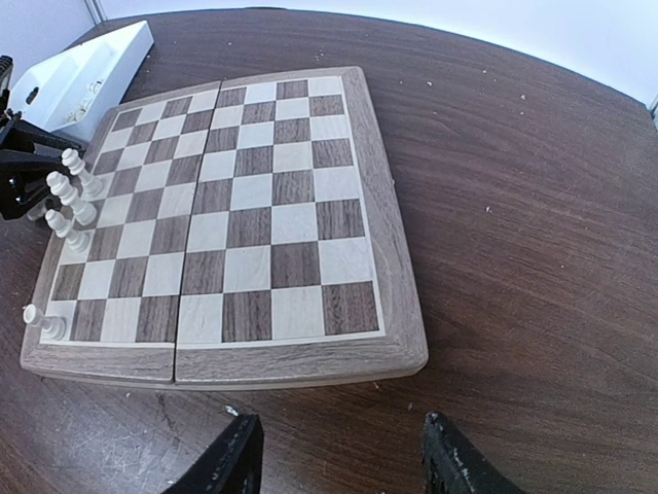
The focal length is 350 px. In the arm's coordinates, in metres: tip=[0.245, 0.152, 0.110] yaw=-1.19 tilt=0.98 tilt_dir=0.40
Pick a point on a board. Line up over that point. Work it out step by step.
Board: pixel (245, 265)
Going straight down, the gripper lands at: (347, 436)
Gap right in the picture ~ -0.059 m
Gap up in the picture ~ 0.099 m
Picture right, in the arm's axes = (cos(yaw), sin(yaw)) = (cos(-1.19), sin(-1.19)) = (0.372, -0.928)
Picture up, in the arm's axes = (-sin(yaw), cos(yaw)) = (0.928, 0.372)
Move = gap right * picture right + gap up * picture up = -0.059 * (0.372, -0.928) + 0.099 * (0.928, 0.372) = (0.070, 0.092) m
Goal = tip + move = (0.245, 0.152) + (0.070, 0.092) = (0.315, 0.244) m
Length of the move = sqrt(0.070**2 + 0.092**2) = 0.116 m
Lined up already (within 0.02 m)? 0.116 >= 0.02, so no
